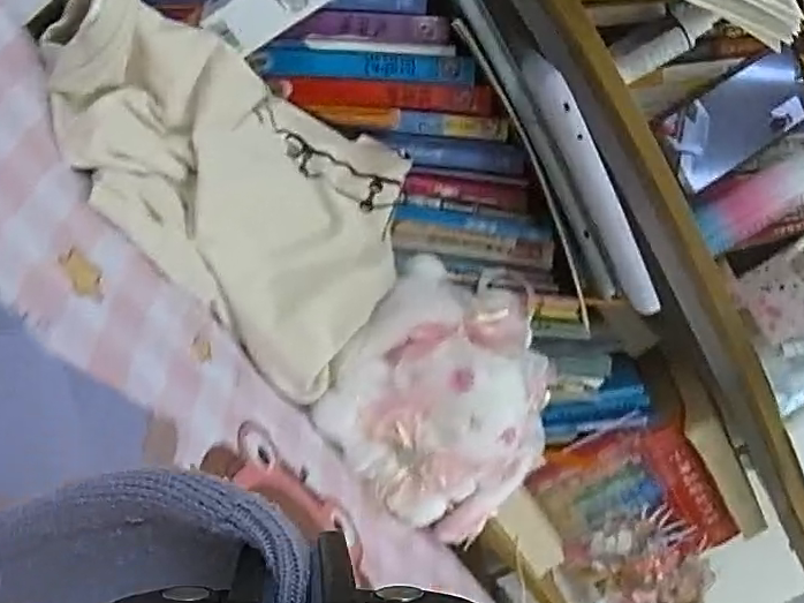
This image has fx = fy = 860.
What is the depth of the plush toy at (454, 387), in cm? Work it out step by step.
Physical span: about 18.3 cm
Opposite edges: (373, 494), (521, 301)
Span in pixels = sqrt((521 - 373)^2 + (494 - 301)^2) = 243 px
Depth = focal length * physical span / span in pixels = 860 * 18.3 / 243 = 64.8 cm
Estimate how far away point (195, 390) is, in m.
0.514
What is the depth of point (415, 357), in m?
0.616
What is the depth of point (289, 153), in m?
0.625
